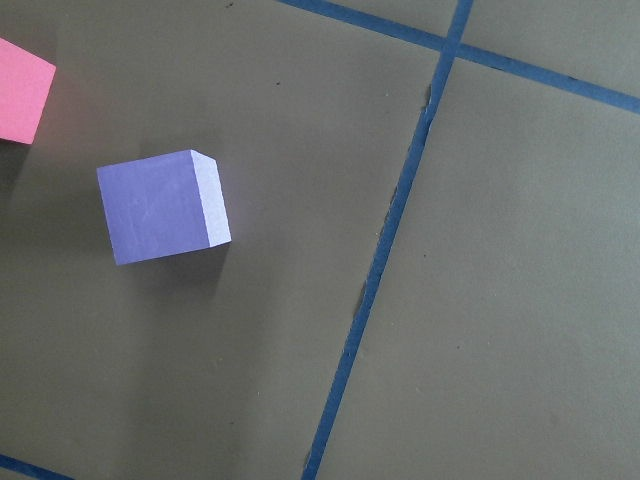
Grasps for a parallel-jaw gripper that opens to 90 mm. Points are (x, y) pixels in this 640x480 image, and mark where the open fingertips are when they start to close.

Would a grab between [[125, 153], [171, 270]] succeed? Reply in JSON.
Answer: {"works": true}

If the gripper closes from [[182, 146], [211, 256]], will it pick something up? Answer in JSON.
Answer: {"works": true}

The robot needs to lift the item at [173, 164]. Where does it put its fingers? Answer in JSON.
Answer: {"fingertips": [[166, 148], [169, 268]]}

